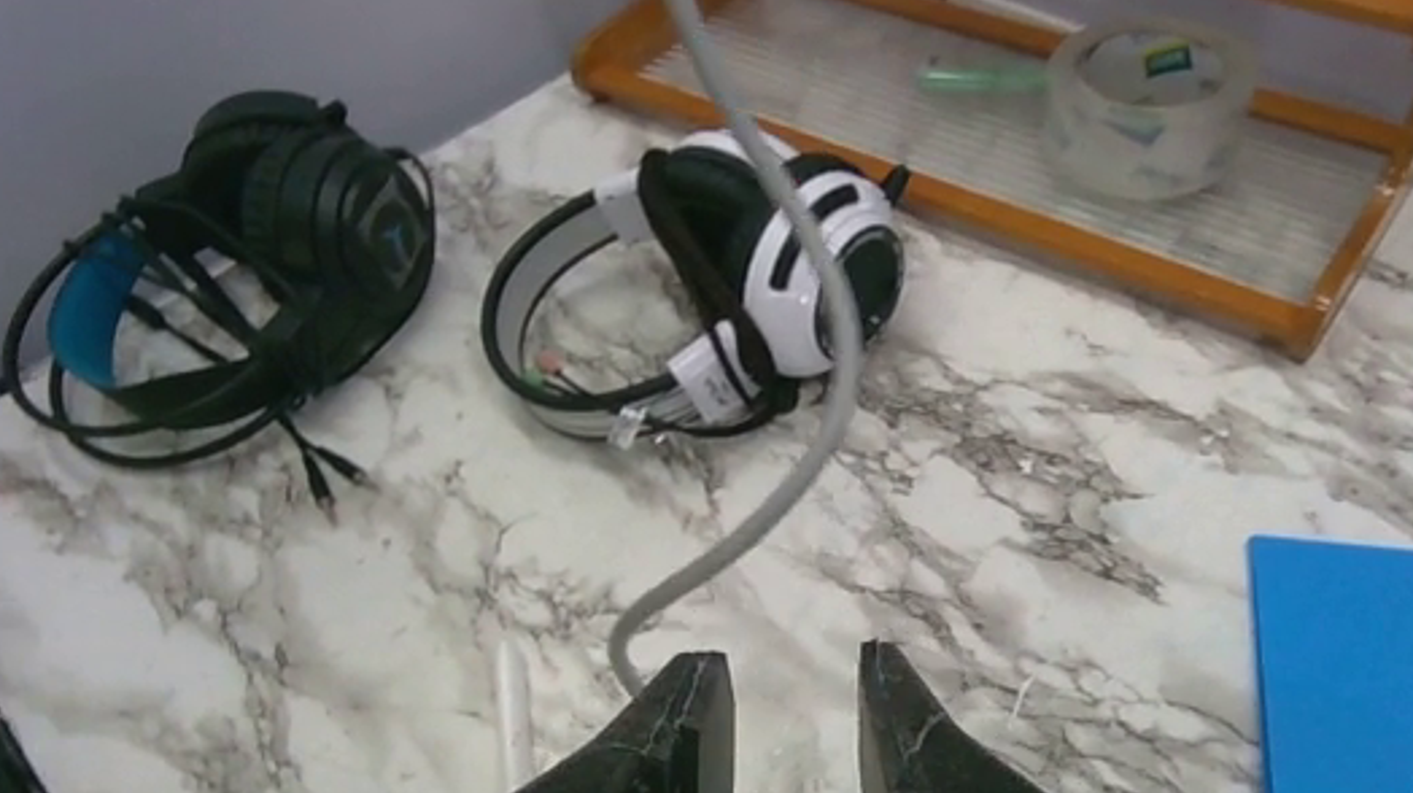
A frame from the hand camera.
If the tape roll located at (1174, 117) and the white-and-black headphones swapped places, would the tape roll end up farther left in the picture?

yes

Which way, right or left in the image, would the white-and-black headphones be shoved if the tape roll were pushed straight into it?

left

